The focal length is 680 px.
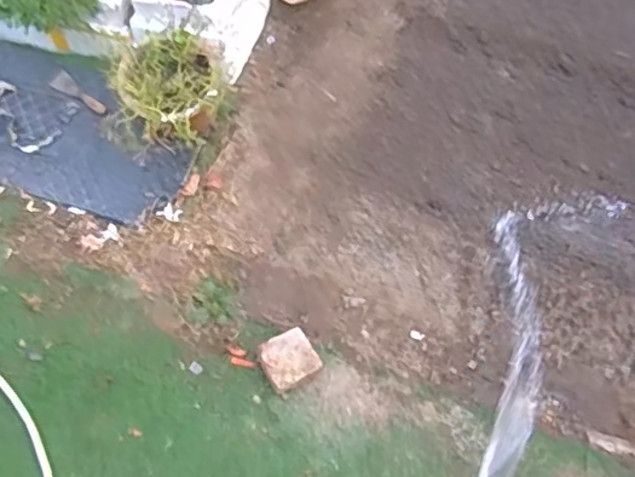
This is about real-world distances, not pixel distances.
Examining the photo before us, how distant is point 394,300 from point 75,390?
2.471 feet

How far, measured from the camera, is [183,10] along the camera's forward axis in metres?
1.715

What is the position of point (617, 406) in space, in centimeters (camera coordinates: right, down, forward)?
(69.3, 38.7, 156.2)

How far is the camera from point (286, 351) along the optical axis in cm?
153.8

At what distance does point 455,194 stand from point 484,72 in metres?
0.495

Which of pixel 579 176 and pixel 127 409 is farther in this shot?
pixel 579 176

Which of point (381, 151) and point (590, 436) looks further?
point (381, 151)

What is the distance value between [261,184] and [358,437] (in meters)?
0.692

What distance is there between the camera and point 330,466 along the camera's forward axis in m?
1.458

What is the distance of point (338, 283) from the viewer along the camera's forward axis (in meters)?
1.671

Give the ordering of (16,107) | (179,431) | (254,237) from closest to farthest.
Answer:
(179,431), (254,237), (16,107)

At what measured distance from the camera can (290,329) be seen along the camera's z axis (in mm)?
1583

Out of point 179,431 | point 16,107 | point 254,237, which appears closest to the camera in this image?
point 179,431

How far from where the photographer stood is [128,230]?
1.730 metres

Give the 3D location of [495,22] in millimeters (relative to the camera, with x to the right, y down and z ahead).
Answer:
(593, -720, 2264)

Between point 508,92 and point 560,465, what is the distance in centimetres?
114.4

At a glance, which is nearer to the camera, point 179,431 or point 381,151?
point 179,431

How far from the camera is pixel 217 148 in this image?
181.3 cm

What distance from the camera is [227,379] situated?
1545 millimetres

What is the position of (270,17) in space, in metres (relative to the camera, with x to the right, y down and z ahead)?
(-0.151, -0.707, 2.188)

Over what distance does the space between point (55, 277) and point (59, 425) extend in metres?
0.376

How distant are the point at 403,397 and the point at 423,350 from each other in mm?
125

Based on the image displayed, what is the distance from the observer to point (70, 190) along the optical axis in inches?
71.09
